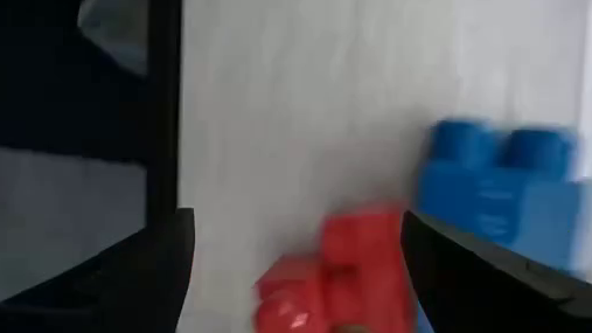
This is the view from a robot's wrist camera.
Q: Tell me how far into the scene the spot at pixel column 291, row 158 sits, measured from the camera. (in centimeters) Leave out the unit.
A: 22.4
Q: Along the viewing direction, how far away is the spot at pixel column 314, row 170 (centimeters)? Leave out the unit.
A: 22.1
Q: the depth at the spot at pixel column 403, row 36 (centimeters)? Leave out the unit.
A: 20.1
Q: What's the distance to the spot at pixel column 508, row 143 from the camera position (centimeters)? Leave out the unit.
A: 18.9
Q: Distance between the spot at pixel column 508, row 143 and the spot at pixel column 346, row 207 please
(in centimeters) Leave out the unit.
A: 8.6
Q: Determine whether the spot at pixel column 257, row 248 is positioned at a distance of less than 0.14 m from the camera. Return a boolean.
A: false
